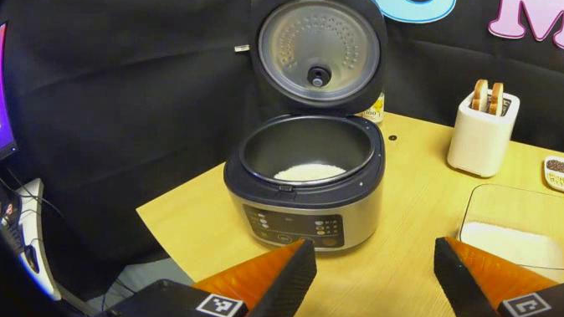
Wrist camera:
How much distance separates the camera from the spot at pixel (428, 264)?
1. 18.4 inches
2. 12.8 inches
2
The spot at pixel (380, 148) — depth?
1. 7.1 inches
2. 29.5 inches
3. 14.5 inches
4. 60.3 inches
3
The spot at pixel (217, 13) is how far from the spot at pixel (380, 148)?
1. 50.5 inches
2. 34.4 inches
2
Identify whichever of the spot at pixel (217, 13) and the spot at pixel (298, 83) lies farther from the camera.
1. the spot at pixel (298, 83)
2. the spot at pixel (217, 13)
2
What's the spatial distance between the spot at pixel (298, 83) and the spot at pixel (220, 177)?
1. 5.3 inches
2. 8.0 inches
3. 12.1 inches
3
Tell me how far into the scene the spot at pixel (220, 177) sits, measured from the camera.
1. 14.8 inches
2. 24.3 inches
2
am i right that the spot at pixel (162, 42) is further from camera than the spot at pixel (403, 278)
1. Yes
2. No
1
